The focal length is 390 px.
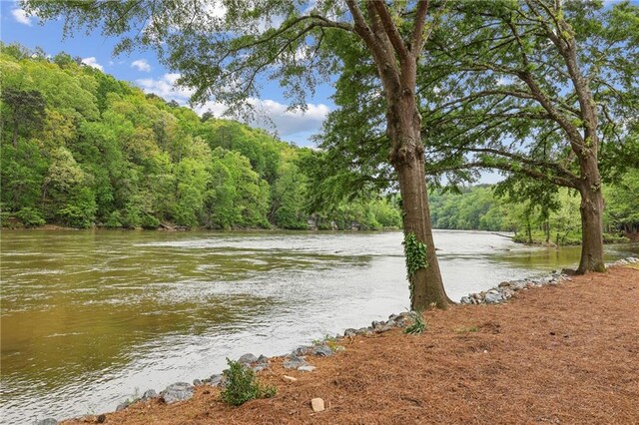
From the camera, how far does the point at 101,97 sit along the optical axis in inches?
2985

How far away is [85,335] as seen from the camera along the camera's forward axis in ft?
25.7

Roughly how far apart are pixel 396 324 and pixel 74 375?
5148 millimetres

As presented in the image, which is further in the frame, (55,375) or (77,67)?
(77,67)

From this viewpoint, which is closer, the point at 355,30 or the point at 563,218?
the point at 355,30

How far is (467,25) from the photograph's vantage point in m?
10.9

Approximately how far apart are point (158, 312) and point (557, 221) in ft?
146

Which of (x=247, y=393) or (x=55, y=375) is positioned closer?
(x=247, y=393)

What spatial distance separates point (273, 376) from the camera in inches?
171

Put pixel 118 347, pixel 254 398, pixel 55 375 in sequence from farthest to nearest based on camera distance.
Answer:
pixel 118 347 > pixel 55 375 > pixel 254 398

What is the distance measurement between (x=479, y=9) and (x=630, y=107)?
719cm

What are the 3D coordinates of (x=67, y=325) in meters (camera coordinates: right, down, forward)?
(-5.51, 2.48, 8.47)

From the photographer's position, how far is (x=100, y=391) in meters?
5.39

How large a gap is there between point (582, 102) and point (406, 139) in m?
8.47

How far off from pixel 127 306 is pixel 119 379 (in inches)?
193

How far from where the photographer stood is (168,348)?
7.24 meters

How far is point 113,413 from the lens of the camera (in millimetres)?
3971

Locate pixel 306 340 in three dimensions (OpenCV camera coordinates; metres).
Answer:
(-0.27, 2.55, 7.71)

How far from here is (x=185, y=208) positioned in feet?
204

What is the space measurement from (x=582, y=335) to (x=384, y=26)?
20.2 ft

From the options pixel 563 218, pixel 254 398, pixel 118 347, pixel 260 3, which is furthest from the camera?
pixel 563 218

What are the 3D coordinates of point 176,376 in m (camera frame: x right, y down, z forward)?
(-2.20, 2.52, 5.94)

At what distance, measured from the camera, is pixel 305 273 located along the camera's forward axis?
57.0ft
